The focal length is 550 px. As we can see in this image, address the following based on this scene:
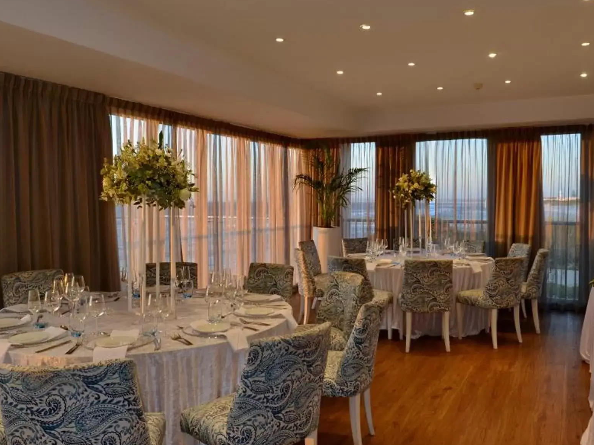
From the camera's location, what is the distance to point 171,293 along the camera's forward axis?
3.58 meters

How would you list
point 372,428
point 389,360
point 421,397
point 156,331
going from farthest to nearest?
point 389,360 → point 421,397 → point 372,428 → point 156,331

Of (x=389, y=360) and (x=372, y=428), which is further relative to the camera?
(x=389, y=360)

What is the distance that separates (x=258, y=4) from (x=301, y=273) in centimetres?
389

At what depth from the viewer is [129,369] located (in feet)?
7.31

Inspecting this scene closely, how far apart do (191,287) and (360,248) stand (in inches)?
171

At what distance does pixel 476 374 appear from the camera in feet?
16.4

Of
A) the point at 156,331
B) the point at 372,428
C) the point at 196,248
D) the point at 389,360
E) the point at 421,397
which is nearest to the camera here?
the point at 156,331

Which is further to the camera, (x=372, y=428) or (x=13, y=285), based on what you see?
(x=13, y=285)

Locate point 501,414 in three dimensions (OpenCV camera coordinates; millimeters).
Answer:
(1567, 1467, 4017)

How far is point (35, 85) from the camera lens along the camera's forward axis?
5.44 metres

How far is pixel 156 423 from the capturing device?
2661 mm

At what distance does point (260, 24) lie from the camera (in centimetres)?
471

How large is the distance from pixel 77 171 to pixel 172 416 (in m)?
3.66

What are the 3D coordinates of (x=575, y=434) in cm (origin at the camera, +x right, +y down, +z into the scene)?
(194, 148, 360)

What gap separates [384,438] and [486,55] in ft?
12.6

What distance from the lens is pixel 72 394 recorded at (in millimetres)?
2203

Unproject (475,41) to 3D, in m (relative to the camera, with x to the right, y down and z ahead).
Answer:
(1.68, -1.70, 4.95)

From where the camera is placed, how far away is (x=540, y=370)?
5003mm

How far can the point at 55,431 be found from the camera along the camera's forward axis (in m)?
2.24

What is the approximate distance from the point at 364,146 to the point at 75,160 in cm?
506

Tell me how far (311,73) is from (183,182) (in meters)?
3.46

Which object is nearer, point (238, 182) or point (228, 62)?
point (228, 62)
